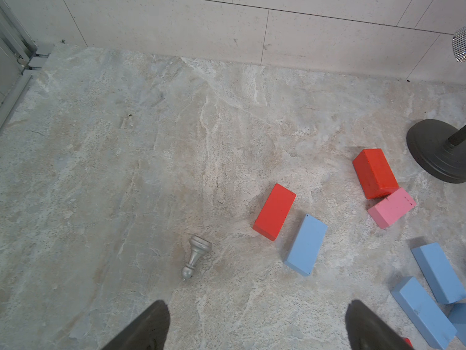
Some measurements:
**Question:** does the silver chess pawn seen at x=195, y=256 fall within 20 cm of gripper tips
Reply YES or NO.
**Answer:** YES

